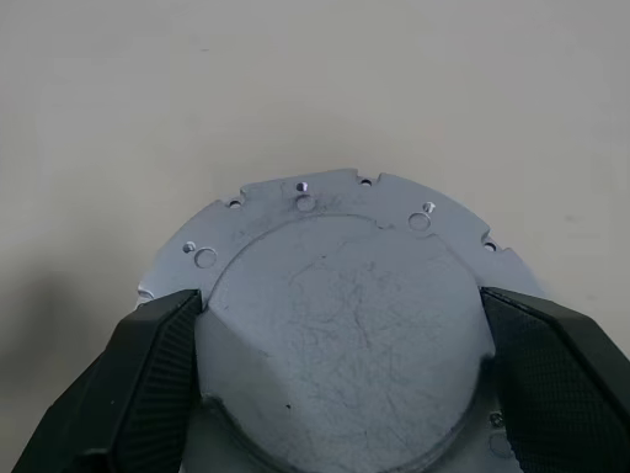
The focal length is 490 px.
Distance of the point at (495, 287) from the lens (mm)? 99 mm
If you measured straight from the lid at (340, 346) to the point at (321, 361) with a ruler, what would you get (mm)? 4 mm
If I'm looking through this camera, how far away is the point at (465, 302) (mm)? 95 mm
Can you tell how far the lid at (340, 346) is from the camera (mm)? 89 mm
Tell me the distance from the viewpoint to the point at (211, 382). Report lengths in mm. 85 mm
what depth is the point at (321, 361) at
Report lengths in mm. 87 mm
The point at (224, 243): less than 60 mm from camera? no
